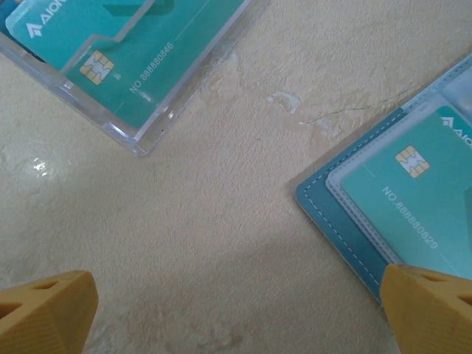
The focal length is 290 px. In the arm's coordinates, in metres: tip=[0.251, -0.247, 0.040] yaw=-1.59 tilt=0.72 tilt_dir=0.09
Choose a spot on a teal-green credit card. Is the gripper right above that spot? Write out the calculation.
Teal-green credit card: pixel (411, 188)
Where the gripper would land: (241, 274)
Gap right in the image ≈ 0.066 m
Gap up in the image ≈ 0.033 m
Image right, in the arm's axes = (cos(yaw), sin(yaw)) = (cos(-1.59), sin(-1.59)) = (-0.019, -1.000)
Image up, in the arm's axes = (-sin(yaw), cos(yaw)) = (1.000, -0.019)
Move = gap right × image right + gap up × image up = 0.066 × (-0.019, -1.000) + 0.033 × (1.000, -0.019) = (0.032, -0.067) m
Goal = tip + move = (0.251, -0.247) + (0.032, -0.067) = (0.283, -0.314) m
Length of the move = √(0.032² + (-0.067)²) = 0.074 m
Lined up (within 0.02 m)? 0.074 ≥ 0.02, so no
